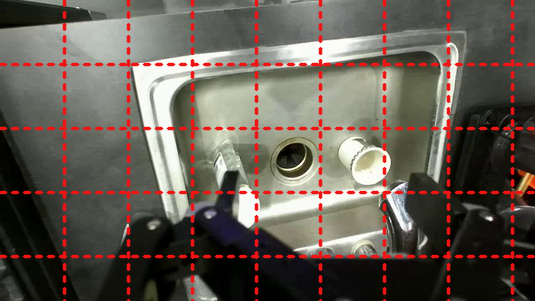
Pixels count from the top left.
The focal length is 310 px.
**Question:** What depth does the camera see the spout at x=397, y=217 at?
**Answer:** 390 millimetres

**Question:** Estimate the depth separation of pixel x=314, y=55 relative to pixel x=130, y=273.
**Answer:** 401 millimetres

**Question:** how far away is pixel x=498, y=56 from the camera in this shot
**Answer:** 552 millimetres

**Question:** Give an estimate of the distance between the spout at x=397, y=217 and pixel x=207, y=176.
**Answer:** 378 millimetres

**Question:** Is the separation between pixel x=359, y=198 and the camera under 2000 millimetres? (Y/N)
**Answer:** Y

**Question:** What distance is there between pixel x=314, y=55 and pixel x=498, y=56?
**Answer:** 348 millimetres

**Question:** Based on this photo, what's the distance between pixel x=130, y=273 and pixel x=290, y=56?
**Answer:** 440 millimetres

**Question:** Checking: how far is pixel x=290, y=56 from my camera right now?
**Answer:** 479 millimetres

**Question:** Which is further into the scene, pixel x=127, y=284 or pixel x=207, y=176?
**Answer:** Pixel x=207, y=176

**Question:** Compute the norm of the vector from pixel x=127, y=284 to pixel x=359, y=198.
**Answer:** 699 millimetres

